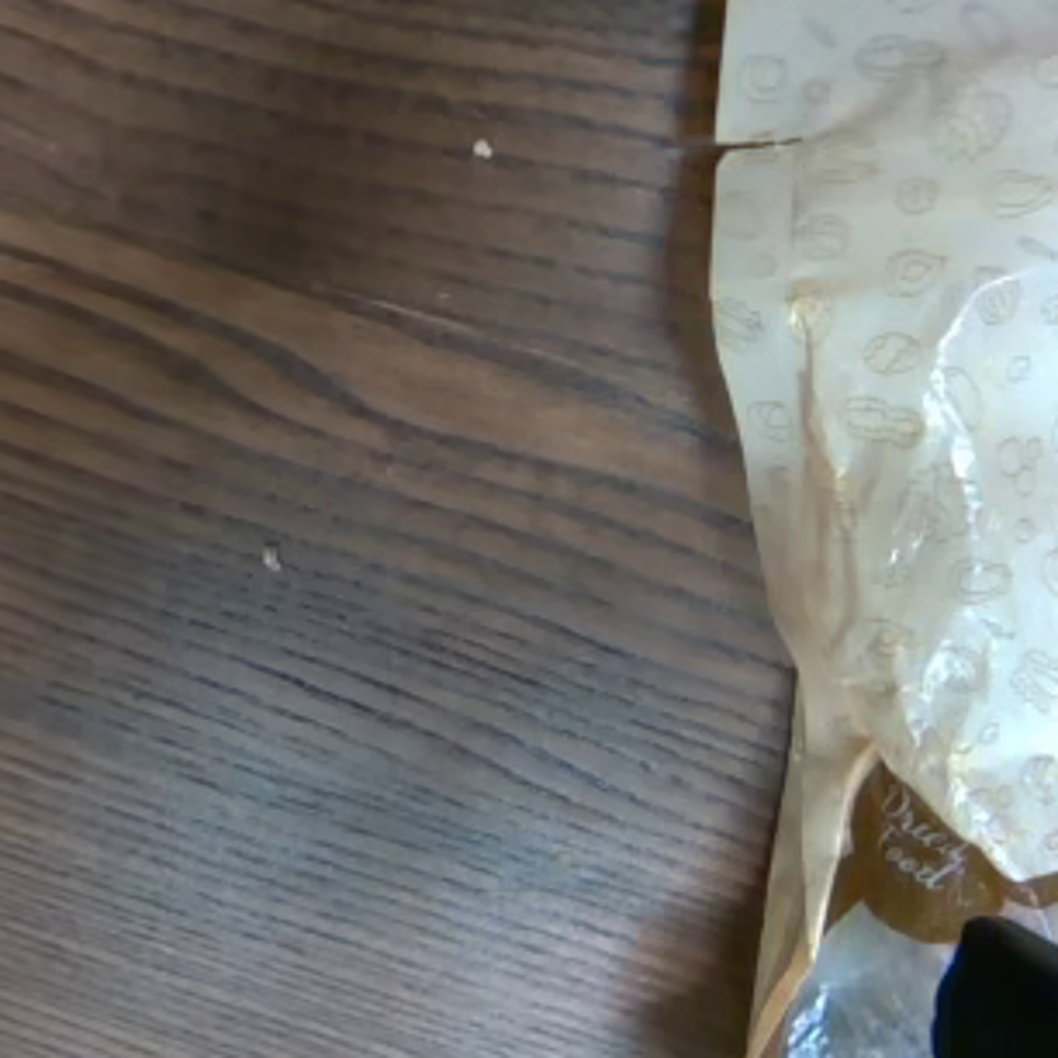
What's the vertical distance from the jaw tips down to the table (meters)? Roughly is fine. About 0.07 meters
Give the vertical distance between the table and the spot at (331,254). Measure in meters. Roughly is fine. About 0.00 meters
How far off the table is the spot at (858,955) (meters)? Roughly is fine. About 0.02 meters
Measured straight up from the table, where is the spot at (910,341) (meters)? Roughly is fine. About 0.02 meters
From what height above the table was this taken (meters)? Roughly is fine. About 0.15 meters
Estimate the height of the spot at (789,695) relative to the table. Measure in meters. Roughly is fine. About 0.00 meters
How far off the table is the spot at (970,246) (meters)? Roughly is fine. About 0.02 meters
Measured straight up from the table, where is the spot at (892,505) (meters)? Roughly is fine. About 0.02 meters
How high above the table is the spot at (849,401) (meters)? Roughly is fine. About 0.02 meters
